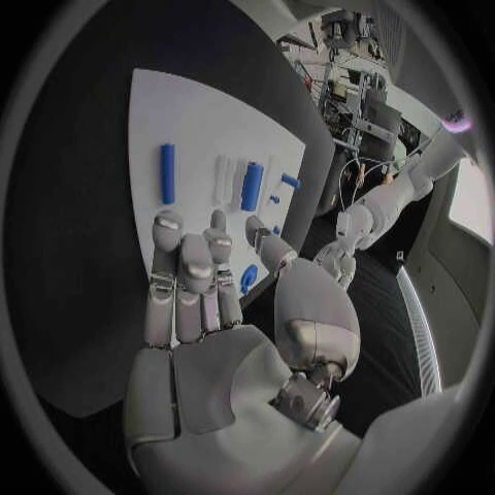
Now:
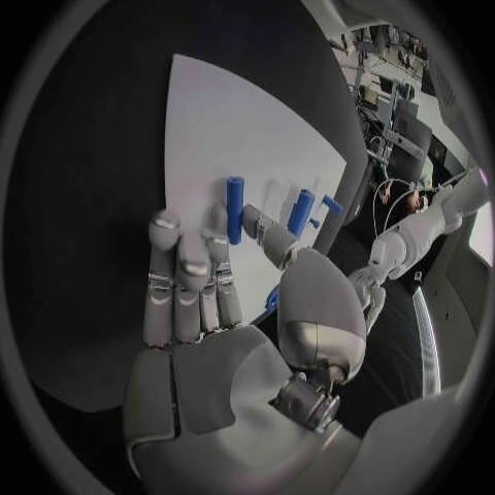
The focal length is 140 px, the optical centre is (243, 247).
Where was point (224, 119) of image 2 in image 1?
[173, 109]
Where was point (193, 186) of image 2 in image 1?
[151, 161]
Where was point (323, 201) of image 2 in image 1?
[282, 179]
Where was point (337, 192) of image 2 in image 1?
[299, 173]
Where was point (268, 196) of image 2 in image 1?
[219, 171]
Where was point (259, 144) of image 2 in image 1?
[204, 127]
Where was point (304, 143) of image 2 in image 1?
[250, 124]
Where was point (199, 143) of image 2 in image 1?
[155, 129]
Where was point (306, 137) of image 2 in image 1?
[252, 119]
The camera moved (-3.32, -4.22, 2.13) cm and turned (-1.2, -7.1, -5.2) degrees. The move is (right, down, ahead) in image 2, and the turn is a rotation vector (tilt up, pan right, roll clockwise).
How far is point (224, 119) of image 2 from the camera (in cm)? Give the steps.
In image 1: (173, 109)
Lens distortion: too large to triangulate
Estimated depth ≈ 8.8 cm
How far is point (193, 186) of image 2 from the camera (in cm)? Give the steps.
In image 1: (151, 161)
Lens distortion: too large to triangulate
Estimated depth ≈ 10.4 cm
